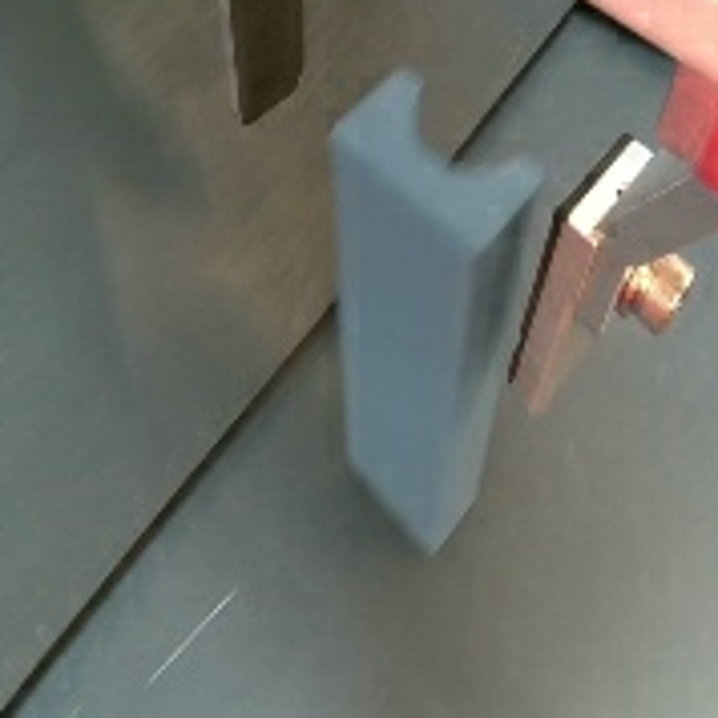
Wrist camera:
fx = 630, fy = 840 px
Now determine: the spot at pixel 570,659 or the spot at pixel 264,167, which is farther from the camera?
the spot at pixel 264,167

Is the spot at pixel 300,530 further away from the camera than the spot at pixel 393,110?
yep

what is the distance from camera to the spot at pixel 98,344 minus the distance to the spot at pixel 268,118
-0.031 meters

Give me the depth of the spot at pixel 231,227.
0.207 meters

